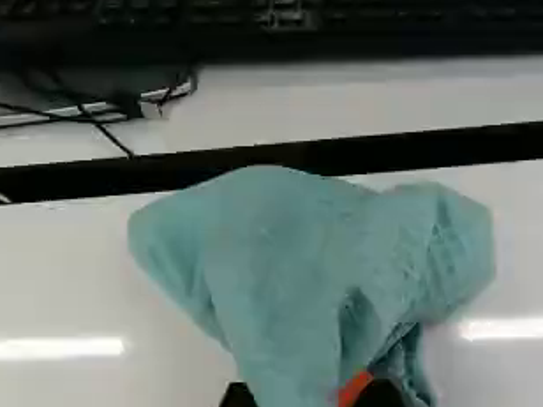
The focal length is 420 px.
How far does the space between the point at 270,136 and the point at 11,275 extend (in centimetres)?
17.9

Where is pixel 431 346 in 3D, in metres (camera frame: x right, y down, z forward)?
(0.081, 0.072, 0.199)

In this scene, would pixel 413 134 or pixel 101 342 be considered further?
pixel 413 134

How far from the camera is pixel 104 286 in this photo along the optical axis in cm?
24.5

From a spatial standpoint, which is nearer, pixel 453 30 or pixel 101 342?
pixel 101 342

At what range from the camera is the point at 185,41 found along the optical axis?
0.313 metres

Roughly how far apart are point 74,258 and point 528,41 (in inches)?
12.59

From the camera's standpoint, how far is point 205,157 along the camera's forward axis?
292mm

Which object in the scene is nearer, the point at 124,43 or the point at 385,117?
the point at 385,117

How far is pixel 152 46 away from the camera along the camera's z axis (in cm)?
31.6

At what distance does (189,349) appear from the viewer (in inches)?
8.45

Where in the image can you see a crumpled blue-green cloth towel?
(293,268)

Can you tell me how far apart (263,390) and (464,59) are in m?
0.284

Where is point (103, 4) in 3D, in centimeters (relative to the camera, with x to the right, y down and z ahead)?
(-11.4, -13.3, 33.6)

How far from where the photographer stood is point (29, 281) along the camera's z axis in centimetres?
25.3

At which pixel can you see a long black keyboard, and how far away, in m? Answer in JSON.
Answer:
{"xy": [325, 2], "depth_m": 0.313}

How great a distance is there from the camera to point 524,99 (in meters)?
0.284

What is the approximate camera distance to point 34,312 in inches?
9.44
